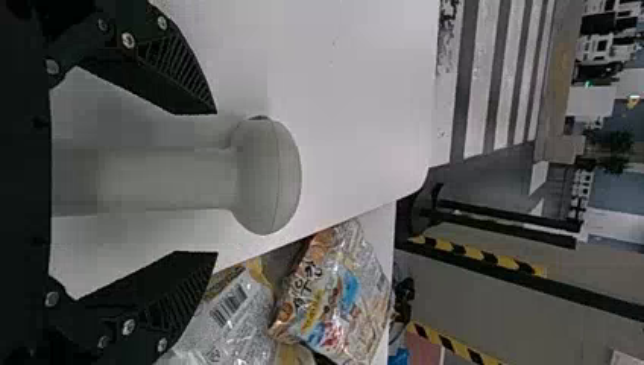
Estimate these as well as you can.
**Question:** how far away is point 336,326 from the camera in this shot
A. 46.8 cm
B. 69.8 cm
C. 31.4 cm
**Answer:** C. 31.4 cm

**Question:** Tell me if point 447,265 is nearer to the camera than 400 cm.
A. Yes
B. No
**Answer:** A. Yes

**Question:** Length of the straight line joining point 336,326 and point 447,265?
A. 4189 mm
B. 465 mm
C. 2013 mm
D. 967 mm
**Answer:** C. 2013 mm

